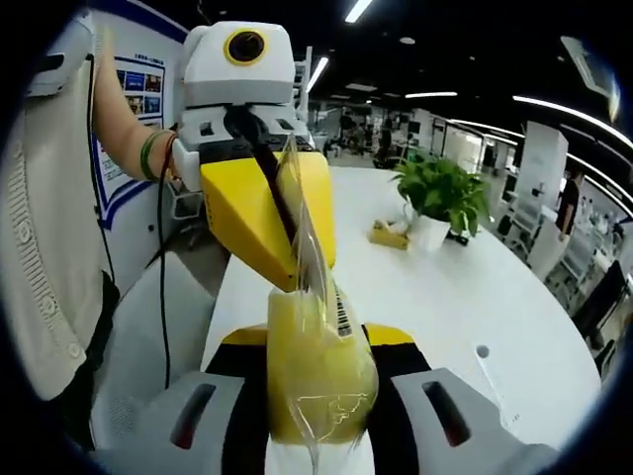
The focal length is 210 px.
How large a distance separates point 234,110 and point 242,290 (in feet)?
1.481

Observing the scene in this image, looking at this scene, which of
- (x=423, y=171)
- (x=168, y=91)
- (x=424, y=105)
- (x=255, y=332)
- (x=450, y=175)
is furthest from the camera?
(x=424, y=105)

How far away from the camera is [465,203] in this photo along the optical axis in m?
0.525

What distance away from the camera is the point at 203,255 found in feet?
5.790

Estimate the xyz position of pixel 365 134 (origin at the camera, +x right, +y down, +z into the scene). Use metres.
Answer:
(1.371, -2.877, 5.404)

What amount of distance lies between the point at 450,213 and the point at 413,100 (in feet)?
19.419

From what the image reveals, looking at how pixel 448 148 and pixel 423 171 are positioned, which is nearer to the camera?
pixel 423 171

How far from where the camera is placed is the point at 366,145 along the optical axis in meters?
5.502

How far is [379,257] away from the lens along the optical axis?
62.6 centimetres

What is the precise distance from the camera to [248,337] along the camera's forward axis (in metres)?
0.081

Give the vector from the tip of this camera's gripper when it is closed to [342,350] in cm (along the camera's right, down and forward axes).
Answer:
(-0.3, -1.7, -6.7)

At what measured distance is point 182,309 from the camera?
341 mm

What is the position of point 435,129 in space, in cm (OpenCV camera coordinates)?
(332.2, -296.2, 465.7)

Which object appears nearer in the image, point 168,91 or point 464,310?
point 464,310

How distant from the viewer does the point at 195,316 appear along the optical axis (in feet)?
1.205

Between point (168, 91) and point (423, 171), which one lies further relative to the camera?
point (168, 91)

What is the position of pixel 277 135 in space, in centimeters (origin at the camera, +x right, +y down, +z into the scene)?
(-2.0, -5.0, 9.6)

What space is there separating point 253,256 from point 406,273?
587mm

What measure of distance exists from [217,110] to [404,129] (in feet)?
20.527

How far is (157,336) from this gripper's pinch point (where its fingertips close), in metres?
0.358

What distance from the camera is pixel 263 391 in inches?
2.25

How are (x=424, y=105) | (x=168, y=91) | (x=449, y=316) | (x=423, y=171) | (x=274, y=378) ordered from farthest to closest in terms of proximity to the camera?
(x=424, y=105), (x=168, y=91), (x=423, y=171), (x=449, y=316), (x=274, y=378)

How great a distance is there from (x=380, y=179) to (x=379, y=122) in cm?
483.9

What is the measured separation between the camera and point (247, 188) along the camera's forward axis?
0.063 meters

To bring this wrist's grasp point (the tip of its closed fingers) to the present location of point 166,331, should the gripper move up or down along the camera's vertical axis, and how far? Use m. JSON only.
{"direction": "down", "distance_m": 0.129}

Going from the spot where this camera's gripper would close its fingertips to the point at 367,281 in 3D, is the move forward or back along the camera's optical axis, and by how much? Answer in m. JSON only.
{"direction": "forward", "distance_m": 0.406}

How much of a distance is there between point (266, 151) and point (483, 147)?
6280mm
